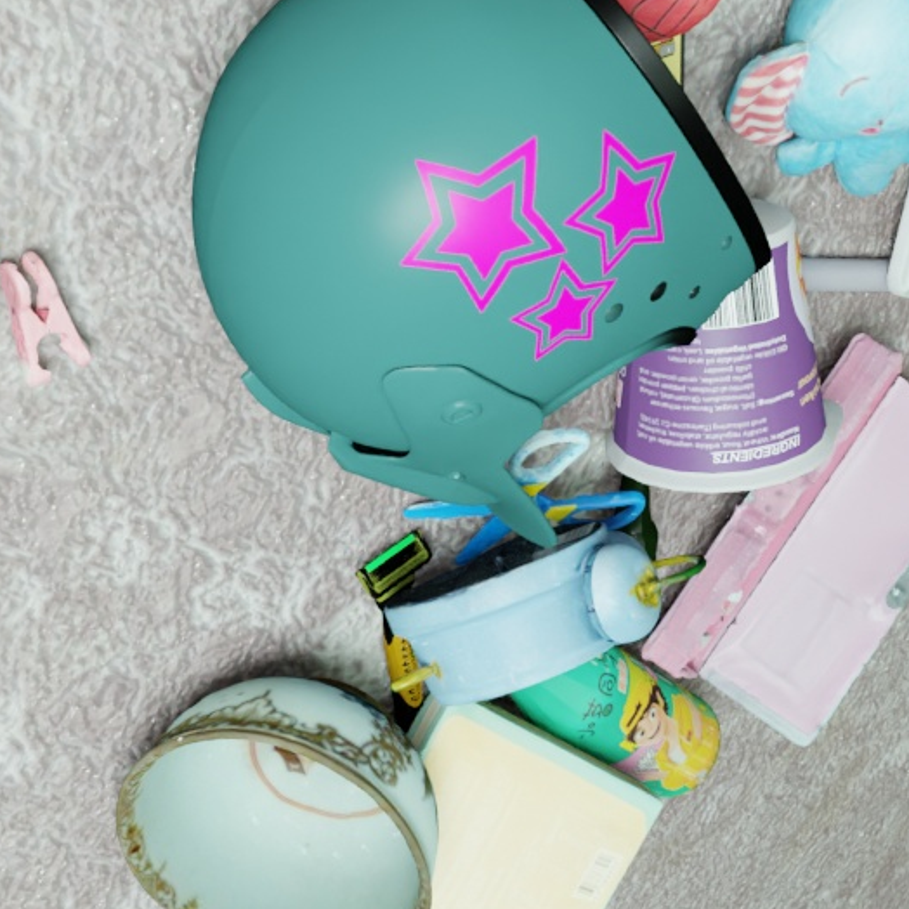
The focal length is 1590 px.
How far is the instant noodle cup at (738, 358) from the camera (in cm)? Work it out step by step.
Opposite edges: (753, 201), (753, 490)
Real span ≈ 14.9 cm
Span in the image = 490 − 201 = 289 px
Distance from the camera = focal length × real span / span in the image = 1590 × 14.9 / 289 = 82.0 cm
